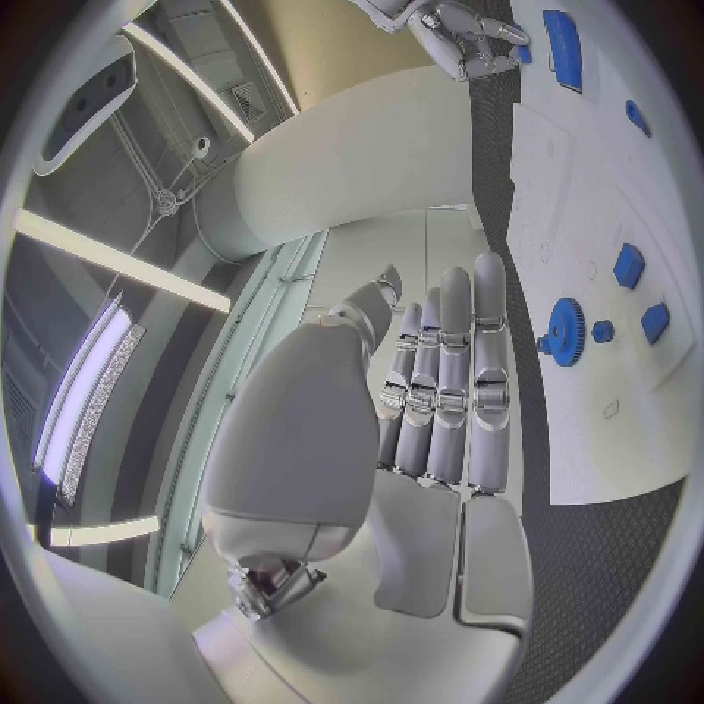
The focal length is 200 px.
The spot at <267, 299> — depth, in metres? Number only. 2.030
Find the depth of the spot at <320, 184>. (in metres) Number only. 1.075
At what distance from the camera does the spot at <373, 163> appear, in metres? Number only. 0.921
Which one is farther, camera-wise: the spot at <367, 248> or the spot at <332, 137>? spot at <367, 248>
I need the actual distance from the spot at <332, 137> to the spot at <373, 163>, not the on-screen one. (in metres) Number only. 0.268
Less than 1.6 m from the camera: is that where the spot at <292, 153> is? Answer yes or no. yes
